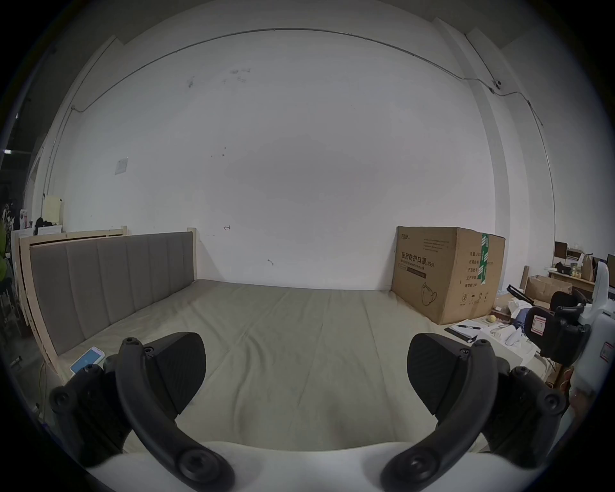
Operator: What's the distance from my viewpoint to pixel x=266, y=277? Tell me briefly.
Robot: Roughly 126.5 cm.
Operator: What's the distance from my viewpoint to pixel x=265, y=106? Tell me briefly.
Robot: Roughly 113.0 cm.
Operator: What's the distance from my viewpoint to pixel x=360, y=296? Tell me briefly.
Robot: Roughly 113.7 cm.
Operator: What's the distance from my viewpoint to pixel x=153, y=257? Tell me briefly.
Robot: Roughly 72.2 cm.
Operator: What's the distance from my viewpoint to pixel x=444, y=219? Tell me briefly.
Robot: Roughly 129.7 cm.
